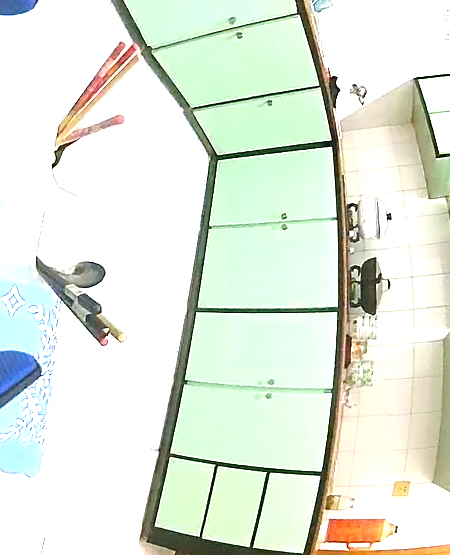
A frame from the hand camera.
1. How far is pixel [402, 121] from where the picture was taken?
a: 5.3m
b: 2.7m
b
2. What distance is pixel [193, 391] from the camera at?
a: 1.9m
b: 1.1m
a
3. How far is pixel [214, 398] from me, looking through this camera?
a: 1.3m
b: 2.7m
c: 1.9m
c
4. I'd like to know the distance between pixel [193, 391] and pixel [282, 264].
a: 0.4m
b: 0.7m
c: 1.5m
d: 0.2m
b
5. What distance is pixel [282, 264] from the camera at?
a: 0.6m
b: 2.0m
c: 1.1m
b
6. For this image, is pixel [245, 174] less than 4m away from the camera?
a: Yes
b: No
a
